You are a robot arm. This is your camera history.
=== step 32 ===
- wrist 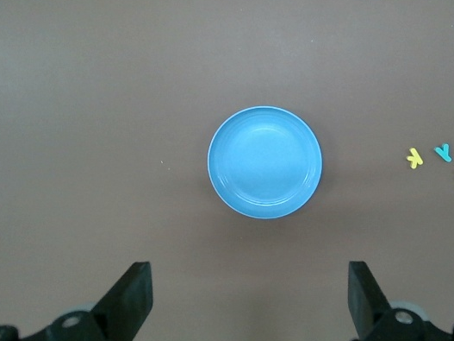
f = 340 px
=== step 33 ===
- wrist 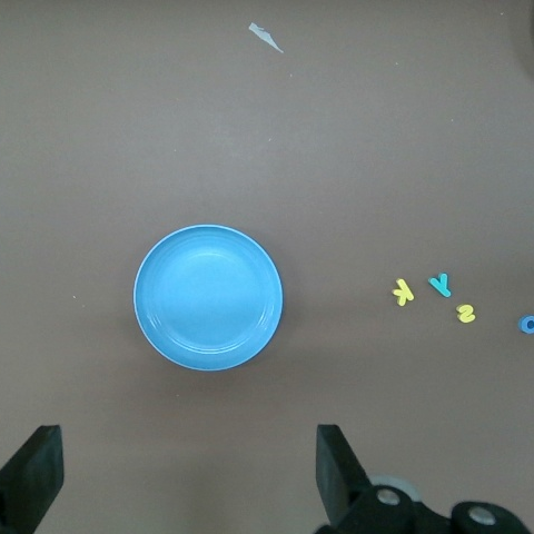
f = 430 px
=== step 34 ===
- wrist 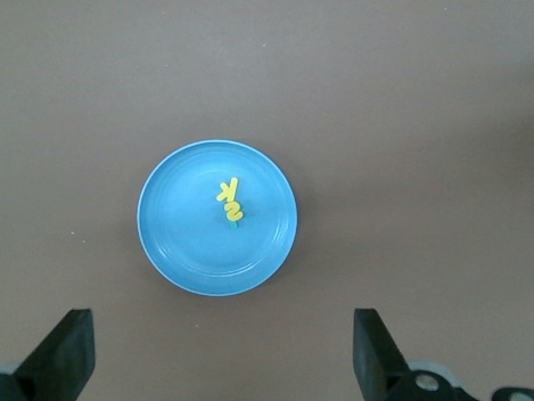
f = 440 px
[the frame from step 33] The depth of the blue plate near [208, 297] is 23 inches.
